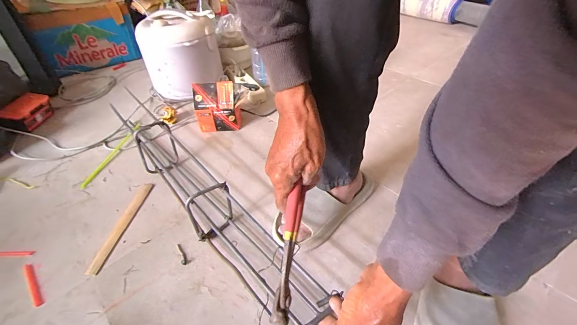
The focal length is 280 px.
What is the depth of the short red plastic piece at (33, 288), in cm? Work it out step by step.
Endpoints: (26, 264), (39, 306)
Actual size ≈ 8.4 cm
Size in the image = √((39 − 26)² + (306 − 264)²) = 44 px
Depth = focal length × actual size / size in the image = 280 × 8.4 / 44 = 53.5 cm
